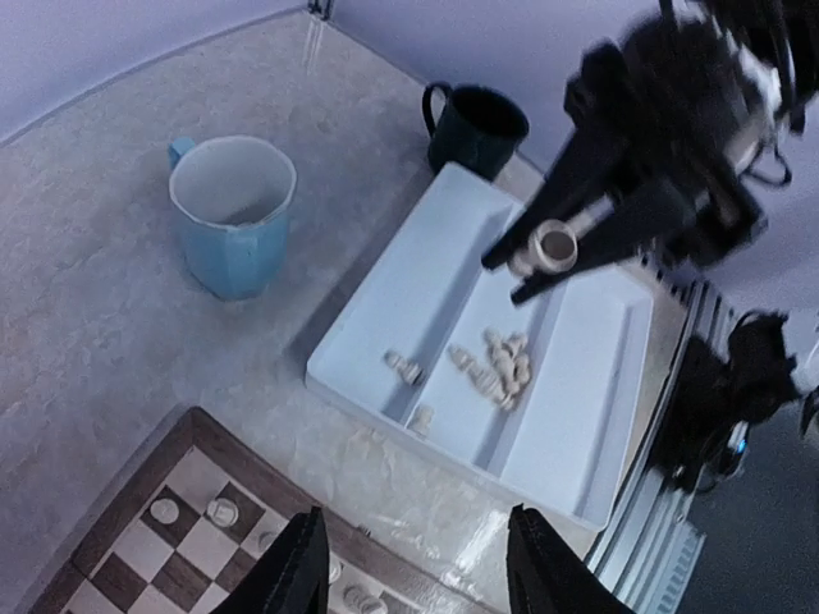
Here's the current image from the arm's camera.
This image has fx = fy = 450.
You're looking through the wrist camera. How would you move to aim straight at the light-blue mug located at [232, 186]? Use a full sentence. The in-plane displacement between the gripper axis and the light-blue mug located at [232, 186] amounts to 0.130 m left and 0.033 m up.
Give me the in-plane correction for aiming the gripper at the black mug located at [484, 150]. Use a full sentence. Relative to where the gripper currently aims, the black mug located at [484, 150] lies 0.073 m right and 0.040 m up.
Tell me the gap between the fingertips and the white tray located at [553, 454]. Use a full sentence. Measured at the fingertips, my distance to the white tray is 0.305 m.
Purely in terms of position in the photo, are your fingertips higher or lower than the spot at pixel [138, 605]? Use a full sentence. In the photo, the fingertips appear higher than the spot at pixel [138, 605].
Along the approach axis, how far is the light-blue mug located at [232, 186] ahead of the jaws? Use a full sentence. Ignoring sideways offset, the light-blue mug located at [232, 186] is ahead of the fingertips along the tool axis by 0.251 m.
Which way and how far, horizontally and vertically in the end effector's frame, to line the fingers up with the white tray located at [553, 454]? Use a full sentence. To center the white tray located at [553, 454] on the tool axis, the gripper moves 0.123 m right and 0.186 m down.
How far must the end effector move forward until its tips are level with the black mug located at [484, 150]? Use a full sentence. The approach-axis offset between the TCP and the black mug located at [484, 150] is 0.389 m.
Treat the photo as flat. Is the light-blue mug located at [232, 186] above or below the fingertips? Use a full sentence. In the photo, the light-blue mug located at [232, 186] is above the fingertips.
